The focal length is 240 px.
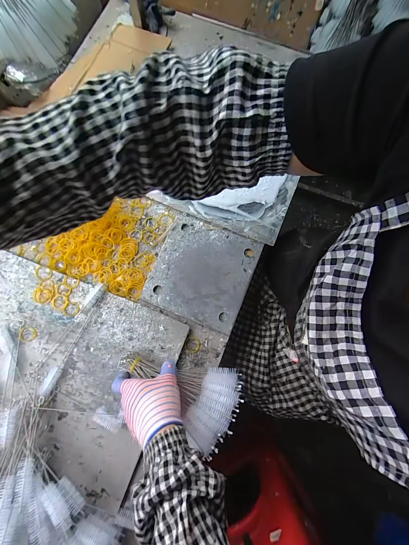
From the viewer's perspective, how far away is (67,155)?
19.0 cm

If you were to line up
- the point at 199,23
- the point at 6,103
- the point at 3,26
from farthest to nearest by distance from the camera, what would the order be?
the point at 199,23 > the point at 6,103 > the point at 3,26

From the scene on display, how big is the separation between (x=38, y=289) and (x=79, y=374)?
18.2 cm

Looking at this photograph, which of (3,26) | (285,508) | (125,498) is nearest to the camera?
(3,26)

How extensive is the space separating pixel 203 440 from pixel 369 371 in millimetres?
248

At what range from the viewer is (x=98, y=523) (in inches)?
14.74

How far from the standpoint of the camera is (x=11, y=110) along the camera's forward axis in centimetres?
53.3

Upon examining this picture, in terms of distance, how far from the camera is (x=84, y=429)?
16.64 inches

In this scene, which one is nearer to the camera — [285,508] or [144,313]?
[144,313]

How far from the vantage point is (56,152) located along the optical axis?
0.190m

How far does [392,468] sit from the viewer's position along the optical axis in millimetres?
209

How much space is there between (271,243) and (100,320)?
0.372m

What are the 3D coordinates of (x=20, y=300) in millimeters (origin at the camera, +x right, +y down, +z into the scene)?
(-354, 54, 459)

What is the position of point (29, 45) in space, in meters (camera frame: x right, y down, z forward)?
(-0.256, -0.333, 0.350)

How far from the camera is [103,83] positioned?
0.660ft

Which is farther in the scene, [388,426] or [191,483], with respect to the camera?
[191,483]

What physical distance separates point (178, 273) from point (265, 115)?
33.1 centimetres

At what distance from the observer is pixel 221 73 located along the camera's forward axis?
192 mm

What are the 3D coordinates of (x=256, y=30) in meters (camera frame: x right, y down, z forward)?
(0.124, -0.580, 0.575)

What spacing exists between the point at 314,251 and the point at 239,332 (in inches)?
10.12

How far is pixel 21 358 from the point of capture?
0.439 meters

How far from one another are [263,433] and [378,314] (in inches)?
51.98

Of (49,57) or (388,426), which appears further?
(49,57)
